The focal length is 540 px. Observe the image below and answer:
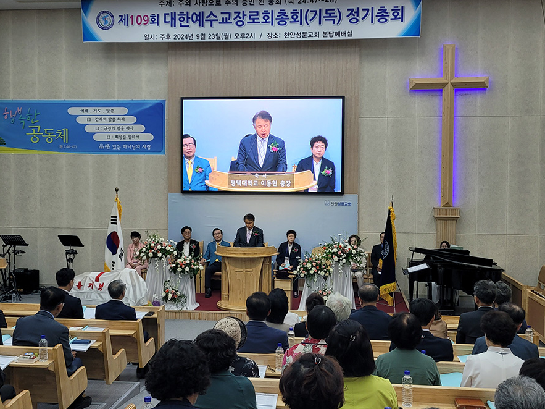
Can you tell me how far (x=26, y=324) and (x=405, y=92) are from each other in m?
7.58

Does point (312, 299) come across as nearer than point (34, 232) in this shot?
Yes

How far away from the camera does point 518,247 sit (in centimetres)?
956

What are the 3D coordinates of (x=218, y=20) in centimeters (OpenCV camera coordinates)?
(-98, -332, 967)

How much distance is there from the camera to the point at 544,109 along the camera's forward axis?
9424 millimetres

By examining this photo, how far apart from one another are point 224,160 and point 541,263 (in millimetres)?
5906

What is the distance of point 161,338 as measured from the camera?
604 centimetres

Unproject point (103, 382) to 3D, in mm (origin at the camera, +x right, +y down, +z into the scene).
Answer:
(-1692, 1781, 5412)

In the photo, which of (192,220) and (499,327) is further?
(192,220)

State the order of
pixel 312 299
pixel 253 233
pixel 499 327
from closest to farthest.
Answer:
pixel 499 327 < pixel 312 299 < pixel 253 233

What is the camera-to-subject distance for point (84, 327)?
196 inches

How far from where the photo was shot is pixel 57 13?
10315mm

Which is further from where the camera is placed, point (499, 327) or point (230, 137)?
point (230, 137)

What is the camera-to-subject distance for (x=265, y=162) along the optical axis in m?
9.85

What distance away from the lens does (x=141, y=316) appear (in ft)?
19.0

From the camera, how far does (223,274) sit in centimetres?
816

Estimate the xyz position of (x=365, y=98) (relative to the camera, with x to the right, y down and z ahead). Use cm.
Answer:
(170, -193, 981)

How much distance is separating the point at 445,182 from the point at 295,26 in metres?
3.82

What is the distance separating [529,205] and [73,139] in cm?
848

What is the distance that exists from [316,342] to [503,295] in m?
2.43

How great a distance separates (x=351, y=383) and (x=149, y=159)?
8.21 meters

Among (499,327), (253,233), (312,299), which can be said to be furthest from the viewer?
(253,233)

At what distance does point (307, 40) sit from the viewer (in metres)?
9.72
